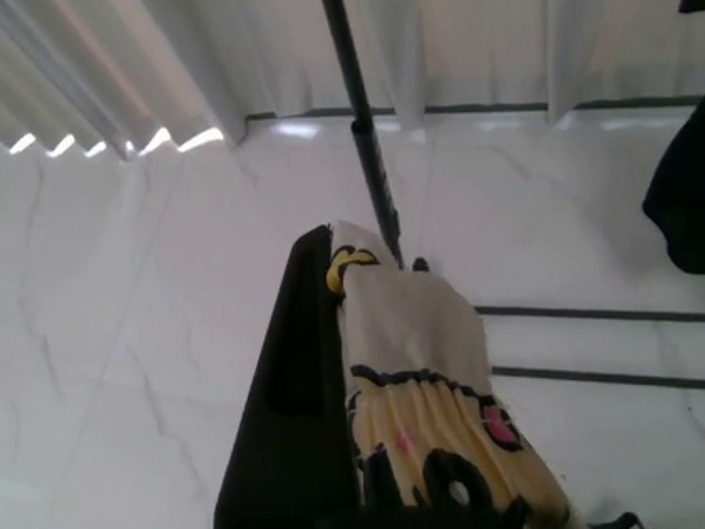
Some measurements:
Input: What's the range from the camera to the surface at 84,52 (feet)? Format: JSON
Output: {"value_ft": 5}
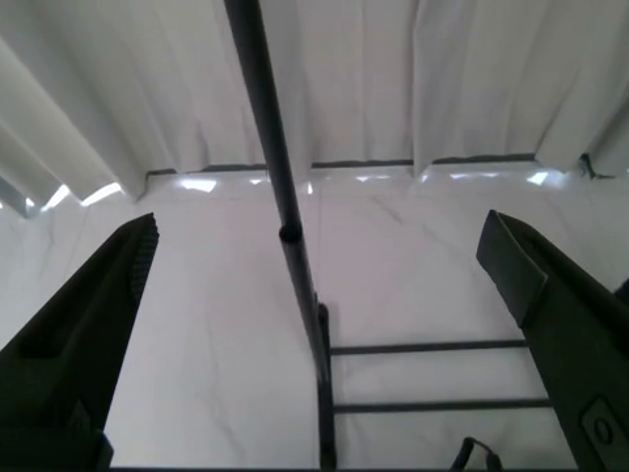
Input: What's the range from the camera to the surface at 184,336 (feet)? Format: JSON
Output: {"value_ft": 4}
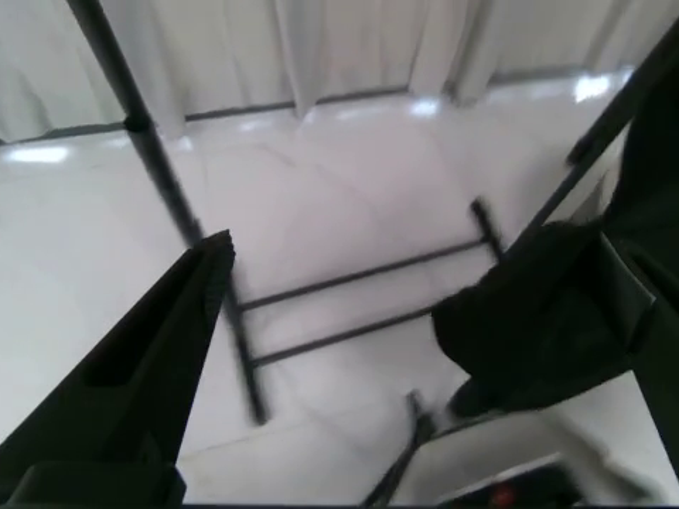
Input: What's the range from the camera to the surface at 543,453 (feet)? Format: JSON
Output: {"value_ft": 3}
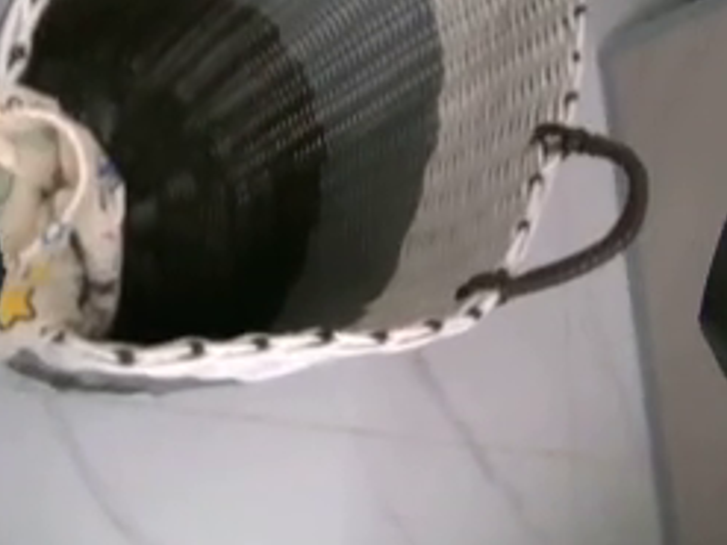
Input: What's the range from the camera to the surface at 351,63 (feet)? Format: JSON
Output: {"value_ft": 3}
